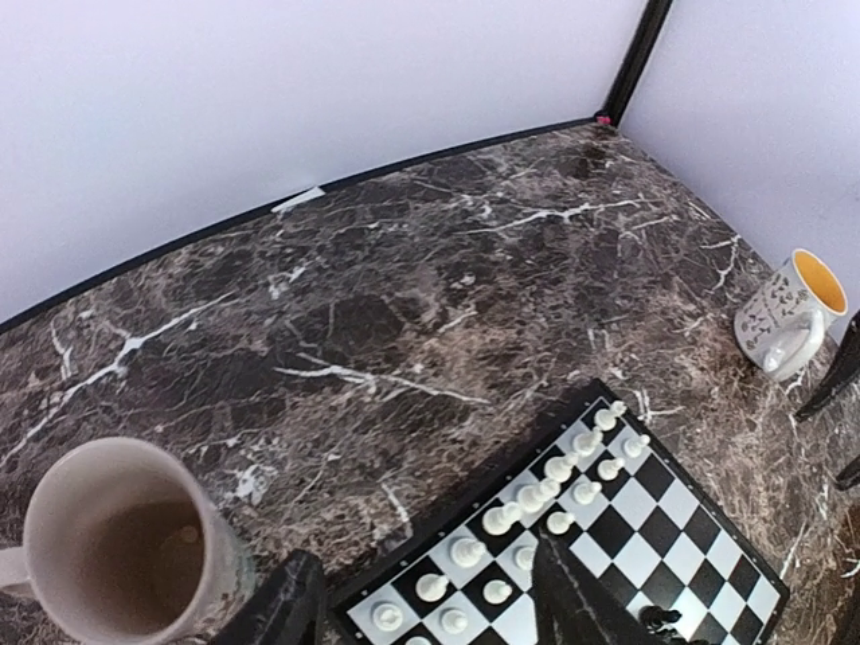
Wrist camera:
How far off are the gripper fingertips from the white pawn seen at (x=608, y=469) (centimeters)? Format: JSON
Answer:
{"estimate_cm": 26.5}
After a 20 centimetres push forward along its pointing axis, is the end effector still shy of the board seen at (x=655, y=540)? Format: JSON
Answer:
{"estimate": false}
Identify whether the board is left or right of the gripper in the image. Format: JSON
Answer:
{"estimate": "right"}
